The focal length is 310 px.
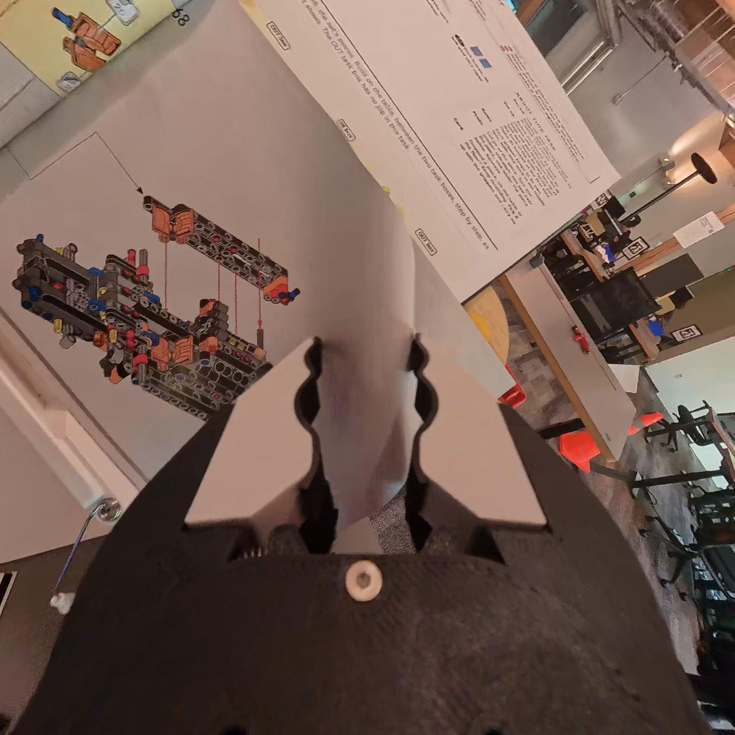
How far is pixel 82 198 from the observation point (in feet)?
0.50

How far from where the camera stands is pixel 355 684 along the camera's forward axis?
0.04 m

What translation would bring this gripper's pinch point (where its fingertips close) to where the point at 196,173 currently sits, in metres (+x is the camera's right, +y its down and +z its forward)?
(-0.086, -0.082, 0.002)

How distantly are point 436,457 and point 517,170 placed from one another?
0.21 m

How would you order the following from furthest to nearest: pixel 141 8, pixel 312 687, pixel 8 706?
pixel 8 706
pixel 141 8
pixel 312 687

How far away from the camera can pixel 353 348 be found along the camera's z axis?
152 millimetres

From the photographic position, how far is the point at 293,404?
0.299ft

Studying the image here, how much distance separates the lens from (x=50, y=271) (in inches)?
5.96

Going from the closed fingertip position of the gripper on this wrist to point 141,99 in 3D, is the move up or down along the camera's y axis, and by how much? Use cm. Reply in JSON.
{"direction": "up", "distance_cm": 11.8}

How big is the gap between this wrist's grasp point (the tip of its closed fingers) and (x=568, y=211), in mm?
173

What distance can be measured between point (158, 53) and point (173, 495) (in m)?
0.21

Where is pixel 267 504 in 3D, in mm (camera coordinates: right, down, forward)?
(-21, 29, 64)

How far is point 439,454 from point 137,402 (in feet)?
0.51

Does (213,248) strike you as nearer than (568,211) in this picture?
Yes

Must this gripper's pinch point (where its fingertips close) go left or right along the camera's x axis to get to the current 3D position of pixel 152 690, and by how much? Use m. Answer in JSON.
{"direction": "left", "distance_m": 0.028}

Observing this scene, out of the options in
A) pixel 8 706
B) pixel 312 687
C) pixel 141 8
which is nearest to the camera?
pixel 312 687

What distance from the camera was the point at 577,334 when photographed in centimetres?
152.8

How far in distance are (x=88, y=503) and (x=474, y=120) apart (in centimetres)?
29.9

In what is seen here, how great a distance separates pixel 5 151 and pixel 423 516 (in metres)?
0.25

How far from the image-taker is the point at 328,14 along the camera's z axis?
17.2 cm

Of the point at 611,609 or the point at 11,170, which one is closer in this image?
the point at 611,609

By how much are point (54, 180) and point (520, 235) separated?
24.8cm

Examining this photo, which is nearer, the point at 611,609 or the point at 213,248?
the point at 611,609

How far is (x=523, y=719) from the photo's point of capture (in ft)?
0.12

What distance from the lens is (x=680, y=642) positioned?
7.932 ft

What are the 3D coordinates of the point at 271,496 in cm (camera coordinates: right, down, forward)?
(-2.1, 2.7, 6.6)

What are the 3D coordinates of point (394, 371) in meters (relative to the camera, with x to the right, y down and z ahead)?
(0.013, 0.002, 0.147)
